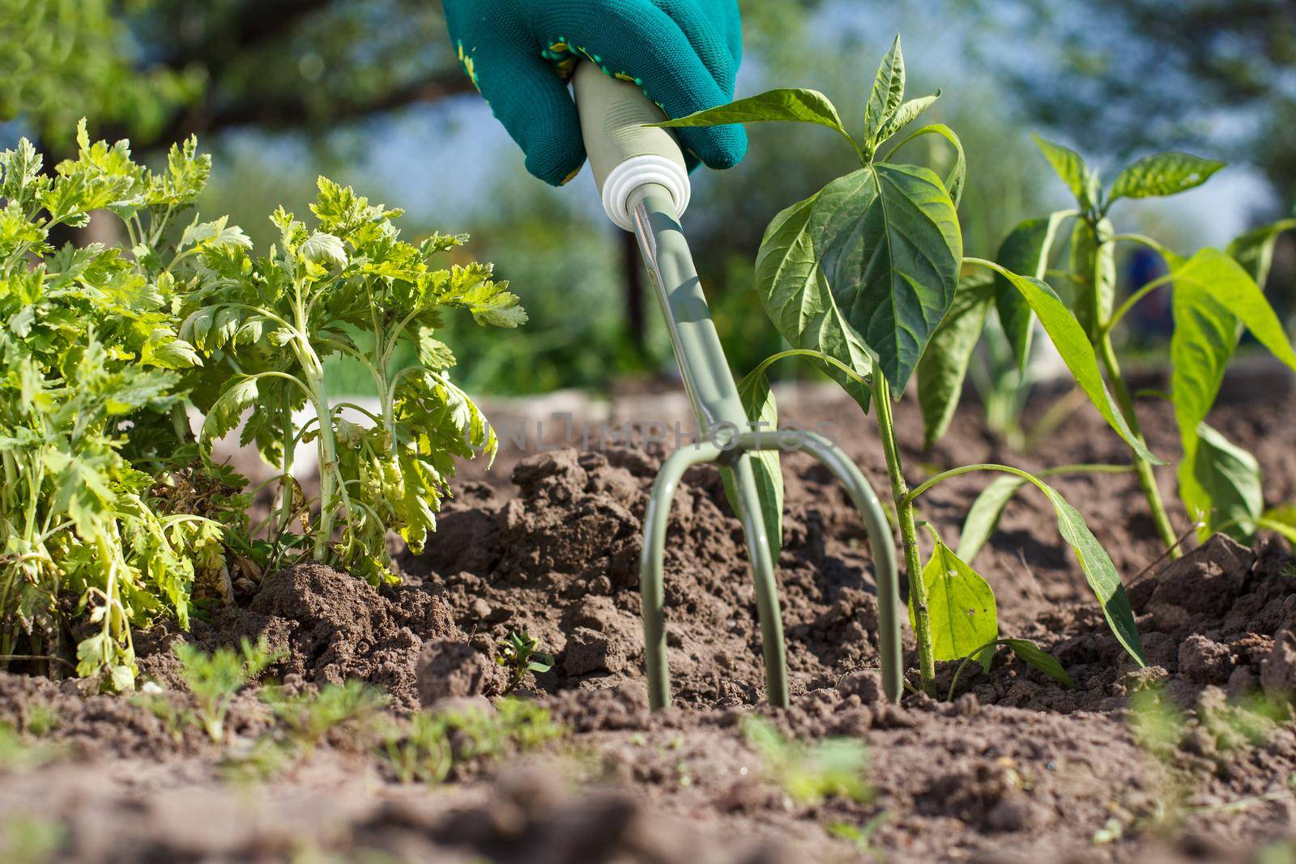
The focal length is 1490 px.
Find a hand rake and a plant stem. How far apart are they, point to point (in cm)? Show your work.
Hand rake: at (709, 384), depth ≈ 53.8 cm
Plant stem: at (906, 534), depth ≈ 57.9 cm
Offset across the image ≈ 9.7 cm
Depth offset = 57.9 - 53.8 = 4.1 cm
Total distance = sqrt(offset across the image^2 + depth offset^2) = sqrt(9.7^2 + 4.1^2) = 10.5 cm
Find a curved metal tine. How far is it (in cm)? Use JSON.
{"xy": [876, 540], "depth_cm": 50.7}
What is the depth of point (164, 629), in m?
0.581
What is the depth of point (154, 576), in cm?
55.5
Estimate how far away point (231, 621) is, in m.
0.596
